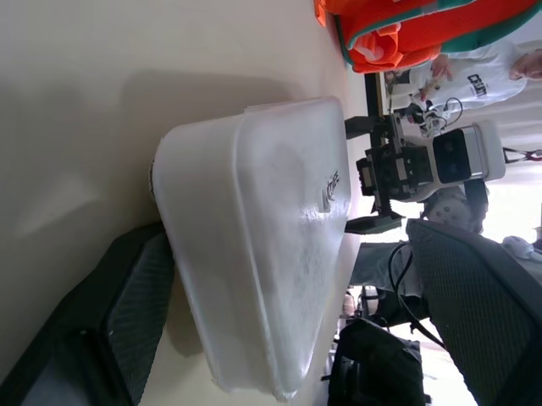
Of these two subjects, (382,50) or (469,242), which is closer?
(469,242)

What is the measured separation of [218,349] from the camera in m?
0.088

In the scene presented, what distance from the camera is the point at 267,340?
0.082 metres

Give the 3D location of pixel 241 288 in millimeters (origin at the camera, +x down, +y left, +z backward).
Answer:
(19, 7, -77)

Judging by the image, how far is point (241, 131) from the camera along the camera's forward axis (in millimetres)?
73

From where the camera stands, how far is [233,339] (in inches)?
3.33

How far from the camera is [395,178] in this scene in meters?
0.280

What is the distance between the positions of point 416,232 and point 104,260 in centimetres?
8.4

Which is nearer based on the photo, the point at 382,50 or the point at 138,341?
the point at 138,341

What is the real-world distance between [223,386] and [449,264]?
0.225 feet

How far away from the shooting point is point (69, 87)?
0.072m

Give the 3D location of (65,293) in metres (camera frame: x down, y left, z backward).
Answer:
(0.020, 0.046, -0.074)

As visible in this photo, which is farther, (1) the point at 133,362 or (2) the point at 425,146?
(2) the point at 425,146

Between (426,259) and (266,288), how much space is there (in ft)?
0.153

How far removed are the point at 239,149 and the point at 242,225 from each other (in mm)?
16

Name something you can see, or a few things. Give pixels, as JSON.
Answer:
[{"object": "white shirt", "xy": [487, 68]}]

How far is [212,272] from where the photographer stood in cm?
7.8

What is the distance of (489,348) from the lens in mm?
64
